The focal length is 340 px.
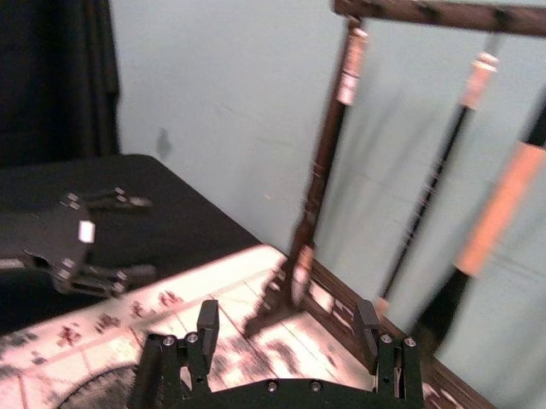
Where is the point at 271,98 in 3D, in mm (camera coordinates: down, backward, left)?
(-153, -483, -1)

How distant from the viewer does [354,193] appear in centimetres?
41.4

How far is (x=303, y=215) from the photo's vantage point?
328 millimetres

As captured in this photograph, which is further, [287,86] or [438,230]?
[287,86]

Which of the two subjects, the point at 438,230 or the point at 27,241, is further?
the point at 438,230

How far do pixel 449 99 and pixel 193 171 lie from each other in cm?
48.8

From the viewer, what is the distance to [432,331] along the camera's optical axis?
0.736 feet

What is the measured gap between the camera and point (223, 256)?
1.660ft

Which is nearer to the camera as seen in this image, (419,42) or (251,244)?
(419,42)

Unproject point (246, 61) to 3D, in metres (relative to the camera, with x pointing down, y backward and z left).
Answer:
(-0.216, -0.505, 0.038)

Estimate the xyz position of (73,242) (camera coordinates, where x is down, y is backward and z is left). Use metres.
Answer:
(0.032, -0.281, 0.166)

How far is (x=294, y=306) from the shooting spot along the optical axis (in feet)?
1.180

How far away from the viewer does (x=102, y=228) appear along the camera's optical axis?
524 mm

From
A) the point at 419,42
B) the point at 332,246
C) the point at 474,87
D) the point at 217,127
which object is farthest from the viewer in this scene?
the point at 217,127

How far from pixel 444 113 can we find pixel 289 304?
255 millimetres

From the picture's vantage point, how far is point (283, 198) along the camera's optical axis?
0.507 meters

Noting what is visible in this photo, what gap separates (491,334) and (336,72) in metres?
0.293

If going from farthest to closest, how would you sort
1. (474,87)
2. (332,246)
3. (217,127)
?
(217,127), (332,246), (474,87)

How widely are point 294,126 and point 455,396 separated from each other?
13.67 inches

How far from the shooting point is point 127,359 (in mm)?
337

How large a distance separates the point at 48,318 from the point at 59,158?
0.668 metres

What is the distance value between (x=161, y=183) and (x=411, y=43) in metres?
0.520

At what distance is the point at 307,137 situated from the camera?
17.76 inches
